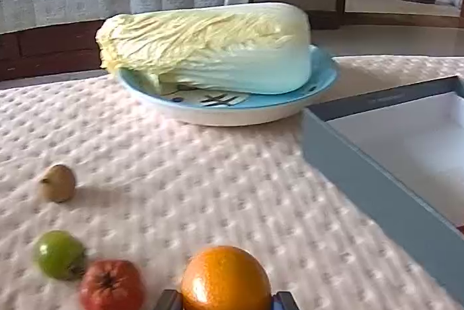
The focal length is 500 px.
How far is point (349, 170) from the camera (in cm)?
31.7
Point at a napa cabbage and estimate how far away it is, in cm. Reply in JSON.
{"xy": [209, 47], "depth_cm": 41.5}
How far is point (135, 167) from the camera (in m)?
0.364
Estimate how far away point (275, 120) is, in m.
0.398
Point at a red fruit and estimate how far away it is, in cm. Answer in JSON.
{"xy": [112, 289], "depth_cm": 22.6}
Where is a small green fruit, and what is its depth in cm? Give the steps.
Position in the image: (57, 254)
Opposite edges: (56, 279), (64, 230)
Size in the image = √((64 - 56)² + (279 - 230)²) = 50 px
Real size ≈ 2.8 cm
Depth = focal length × real size / size in the image = 500 × 2.8 / 50 = 28.0 cm
